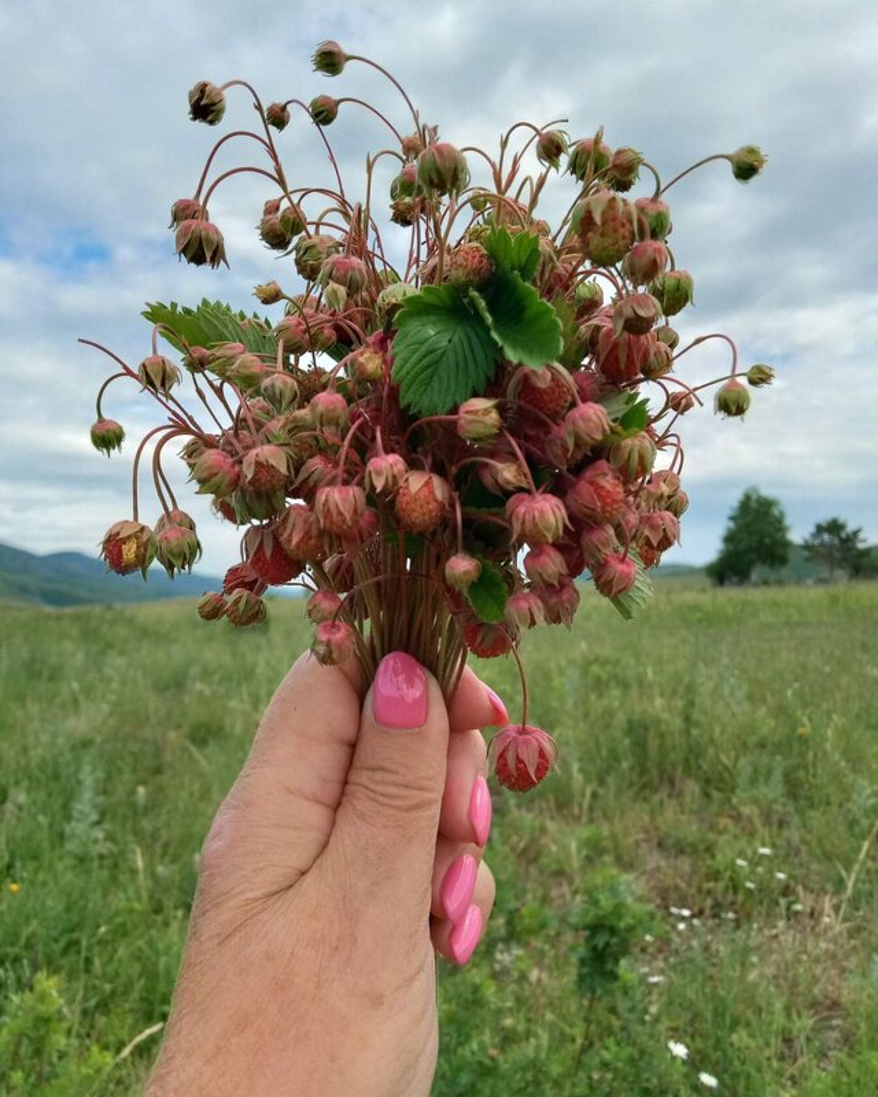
From the image, the width of the strawberry leaf at x=441, y=350 is estimated at 22 millimetres.
For the wild strawberry at x=604, y=226, the width is 12 millimetres.
The depth at the wild strawberry at x=604, y=226 is 253 millimetres.
The strawberry leaf at x=441, y=350 lies at a distance from the wild strawberry at x=604, y=226 of about 42 millimetres.
